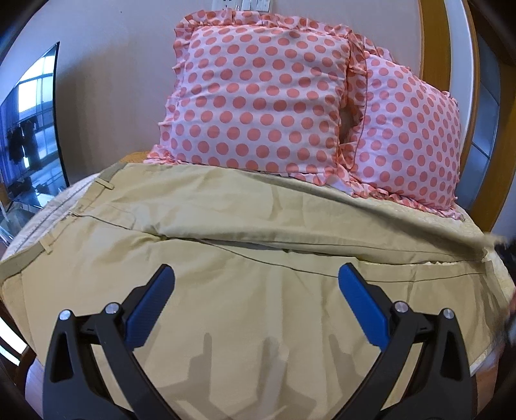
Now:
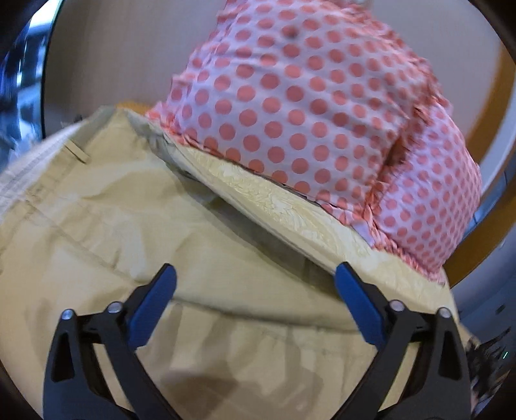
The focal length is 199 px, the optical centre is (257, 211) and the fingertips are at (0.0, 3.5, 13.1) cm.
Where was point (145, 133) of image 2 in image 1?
[151, 170]
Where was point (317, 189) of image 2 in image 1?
[284, 164]
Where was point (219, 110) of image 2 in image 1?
[193, 134]
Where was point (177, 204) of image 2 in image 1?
[174, 193]
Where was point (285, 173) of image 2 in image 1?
[254, 161]
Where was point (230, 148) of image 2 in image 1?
[209, 158]
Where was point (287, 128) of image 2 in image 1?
[242, 128]
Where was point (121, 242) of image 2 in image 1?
[137, 216]
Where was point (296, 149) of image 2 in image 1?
[254, 140]
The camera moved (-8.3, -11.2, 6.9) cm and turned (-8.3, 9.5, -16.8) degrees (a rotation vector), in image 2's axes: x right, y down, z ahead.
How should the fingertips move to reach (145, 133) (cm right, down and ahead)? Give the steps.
Match in image 1: (151, 170)
Lens distortion: too large to triangulate
Depth ≈ 25.5 cm
Right of the camera ≈ -17.3 cm
Down from the camera ≈ -11.9 cm
Offset = (right, down, depth) - fingertips = (-17.3, -11.9, 25.5) - (0.0, 3.5, 13.1) = (-17.3, -15.4, 12.4) cm
Is that point where the fingertips would close? no
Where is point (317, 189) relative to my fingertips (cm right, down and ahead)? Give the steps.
Match in image 1: (284, 164)
Lens distortion: small
Corrected for the turn = (284, 164) rotated by (8.3, -9.5, 16.8) degrees = (269, 139)
Disparity in y = 139 - 189 = -50 px
Pixels from centre = 139 - 211 = -72 px
Depth = (focal length × move down - pixels from centre × move ahead) / disparity = (199 × (-11.2) - (-72) × 6.9) / (-50) = (-2228.8 - (-496.8)) / (-50) = -1732 / (-50) = 34.6 cm
Right of the camera ≈ 10.8 cm
Down from the camera ≈ -4.0 cm
Offset = (right, down, depth) - fingertips = (10.8, -4.0, 34.6) - (0.0, 3.5, 13.1) = (10.8, -7.5, 21.5) cm
Is that point where the fingertips would close? no
